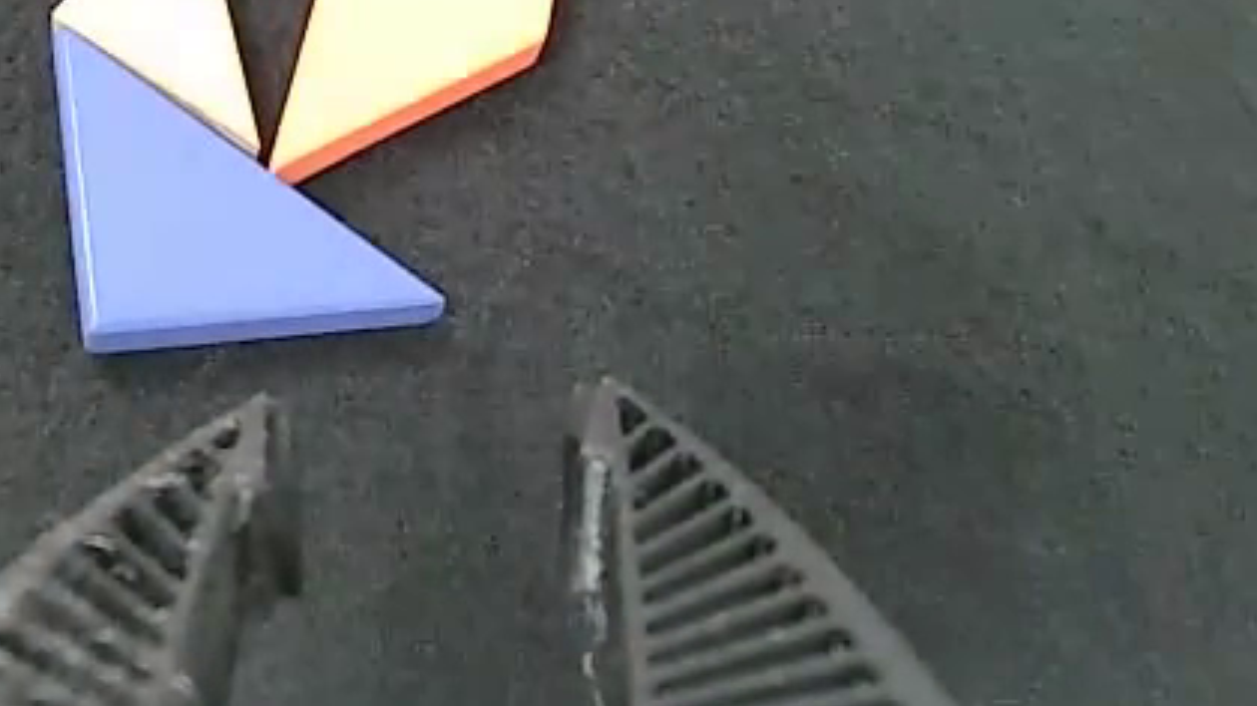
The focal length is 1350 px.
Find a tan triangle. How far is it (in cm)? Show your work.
Location: (175, 1)
Opposite edges: (87, 39), (227, 6)
Apparent size = √((227 - 87)² + (39 - 6)²) = 144 px
Physical size ≈ 2.1 cm
Depth = focal length × physical size / apparent size = 1350 × 2.1 / 144 = 19.7 cm
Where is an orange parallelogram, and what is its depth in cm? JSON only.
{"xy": [426, 13], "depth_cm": 20.5}
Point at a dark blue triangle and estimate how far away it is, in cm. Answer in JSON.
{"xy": [196, 225], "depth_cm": 18.3}
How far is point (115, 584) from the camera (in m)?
0.104
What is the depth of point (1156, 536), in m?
0.199
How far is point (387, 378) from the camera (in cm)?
18.4
